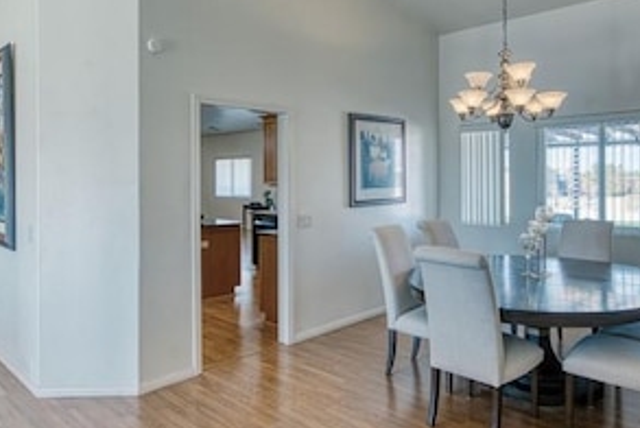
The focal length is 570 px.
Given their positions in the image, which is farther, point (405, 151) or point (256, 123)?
point (256, 123)

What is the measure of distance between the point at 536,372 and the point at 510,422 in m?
0.33

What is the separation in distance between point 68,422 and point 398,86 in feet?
13.8

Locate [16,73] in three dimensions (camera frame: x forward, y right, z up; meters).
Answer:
(3.88, -2.04, 0.96)

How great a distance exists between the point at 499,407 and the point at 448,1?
4063mm

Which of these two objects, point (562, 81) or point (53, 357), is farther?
point (562, 81)

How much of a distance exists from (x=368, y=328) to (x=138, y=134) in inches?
107

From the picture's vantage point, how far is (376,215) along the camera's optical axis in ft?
18.5

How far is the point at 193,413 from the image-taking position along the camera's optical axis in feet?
11.6

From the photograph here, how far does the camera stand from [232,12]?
4.21 metres

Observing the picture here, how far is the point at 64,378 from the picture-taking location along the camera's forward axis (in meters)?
3.76

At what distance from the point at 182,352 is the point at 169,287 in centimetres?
47

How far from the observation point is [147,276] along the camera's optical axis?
3.81 m

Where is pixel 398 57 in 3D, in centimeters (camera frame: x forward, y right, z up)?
(588, 83, 166)

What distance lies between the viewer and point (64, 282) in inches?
146

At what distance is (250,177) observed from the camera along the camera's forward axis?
470 inches

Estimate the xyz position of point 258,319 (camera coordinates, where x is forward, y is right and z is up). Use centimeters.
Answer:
(555, -57, -99)

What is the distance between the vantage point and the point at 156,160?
150 inches

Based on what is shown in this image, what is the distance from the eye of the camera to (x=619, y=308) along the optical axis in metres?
2.95

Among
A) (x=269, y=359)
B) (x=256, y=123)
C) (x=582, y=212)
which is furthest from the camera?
(x=256, y=123)

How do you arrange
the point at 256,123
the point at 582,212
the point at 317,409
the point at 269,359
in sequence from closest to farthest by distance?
1. the point at 317,409
2. the point at 269,359
3. the point at 582,212
4. the point at 256,123

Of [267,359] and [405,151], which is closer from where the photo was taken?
[267,359]

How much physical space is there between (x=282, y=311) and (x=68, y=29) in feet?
8.66
